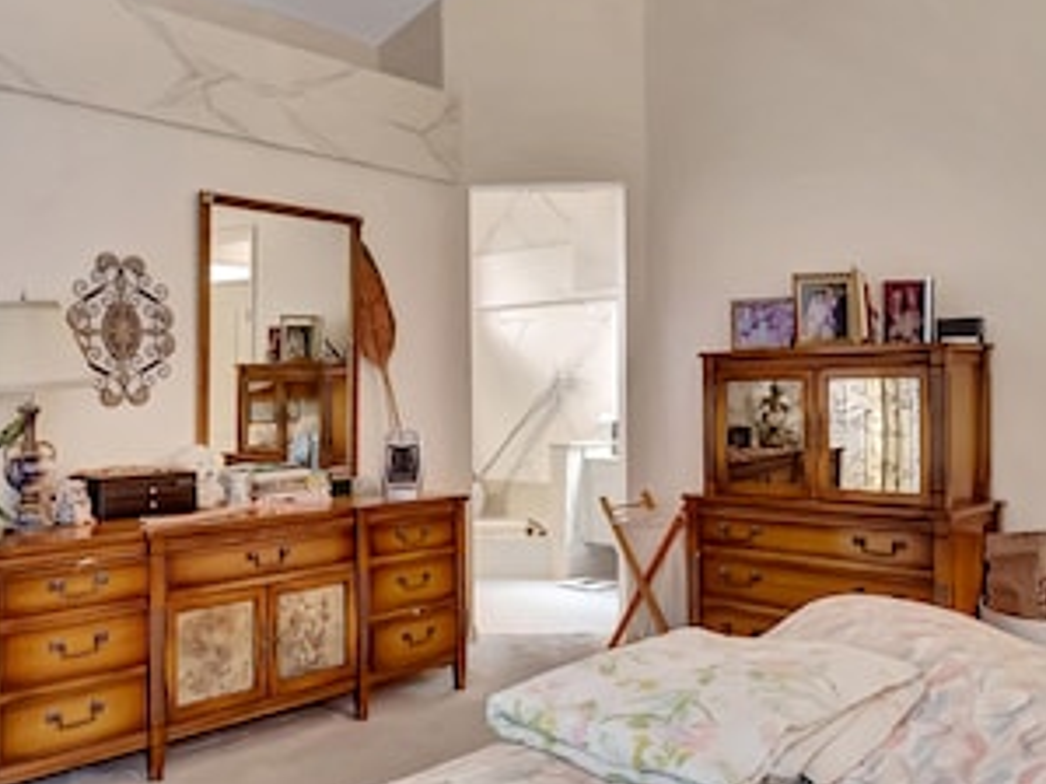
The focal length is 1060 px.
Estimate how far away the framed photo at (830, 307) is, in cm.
410.2
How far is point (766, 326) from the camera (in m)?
4.363
